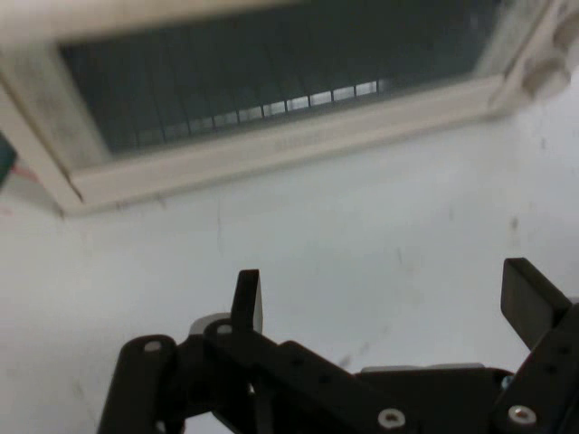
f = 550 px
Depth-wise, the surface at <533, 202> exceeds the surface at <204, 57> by 11 cm.
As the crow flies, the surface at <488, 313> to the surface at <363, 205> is 15 cm.
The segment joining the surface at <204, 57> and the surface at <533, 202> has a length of 35 cm.
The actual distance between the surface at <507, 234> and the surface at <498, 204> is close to 3 cm.
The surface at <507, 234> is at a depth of 53 cm.
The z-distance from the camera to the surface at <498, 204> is 54 cm.
